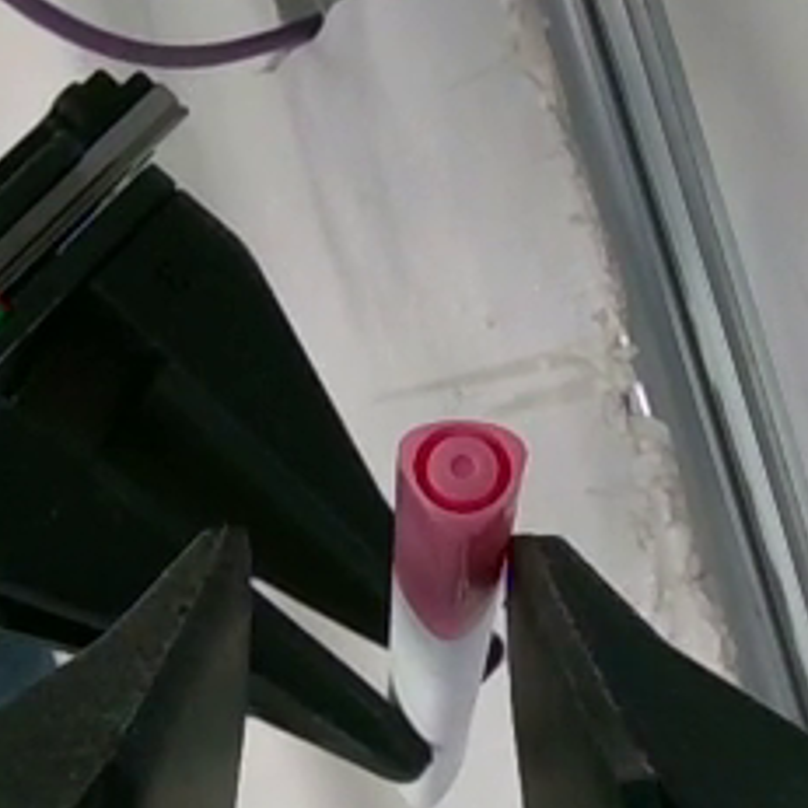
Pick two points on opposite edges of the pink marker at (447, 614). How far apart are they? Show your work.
Actual span ≈ 1.1 cm
Edge pixels: (393, 608), (494, 620)
Span in pixels = √((494 − 393)² + (620 − 608)²) = 102 px
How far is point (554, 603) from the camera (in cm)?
11.8
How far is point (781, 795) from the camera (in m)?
0.08
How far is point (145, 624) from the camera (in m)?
0.11
